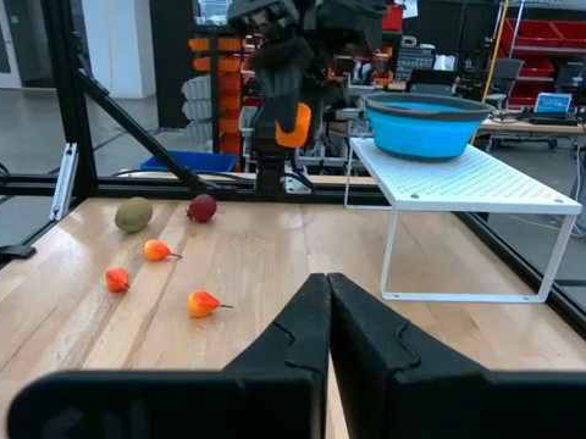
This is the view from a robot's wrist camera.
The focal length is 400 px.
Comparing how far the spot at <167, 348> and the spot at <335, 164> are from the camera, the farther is the spot at <335, 164>.
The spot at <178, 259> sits 565 mm from the camera.
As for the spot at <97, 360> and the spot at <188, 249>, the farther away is the spot at <188, 249>.
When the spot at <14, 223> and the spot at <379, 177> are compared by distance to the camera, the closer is the spot at <379, 177>.
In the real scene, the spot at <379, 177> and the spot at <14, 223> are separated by 2717 mm, point to point.
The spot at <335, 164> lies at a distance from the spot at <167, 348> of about 2023 mm.
